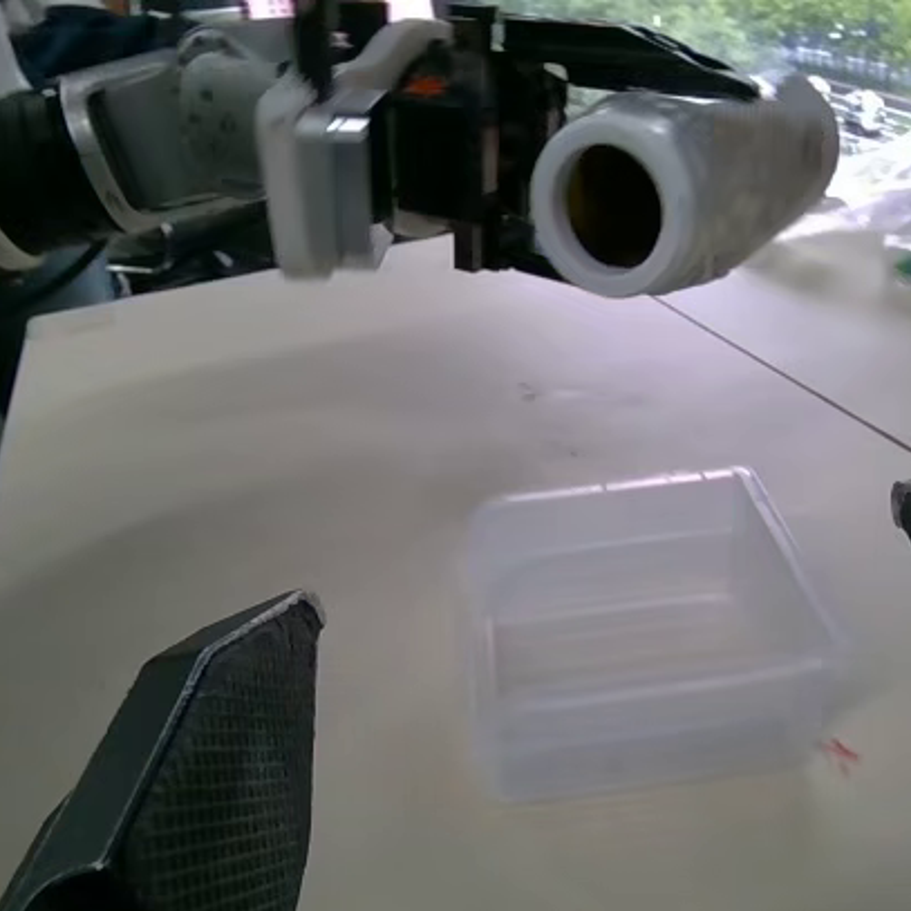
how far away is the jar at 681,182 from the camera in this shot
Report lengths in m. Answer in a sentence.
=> From the viewpoint of this photo, the jar at 681,182 is 0.202m away.
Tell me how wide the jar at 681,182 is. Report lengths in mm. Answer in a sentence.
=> To fit around the jar at 681,182, the fingers should spread 44mm.
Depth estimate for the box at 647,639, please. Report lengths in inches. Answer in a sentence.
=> The z-distance from the camera to the box at 647,639 is 11.4in.
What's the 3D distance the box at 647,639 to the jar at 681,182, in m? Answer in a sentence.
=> The distance separating the box at 647,639 and the jar at 681,182 is roughly 0.144m.
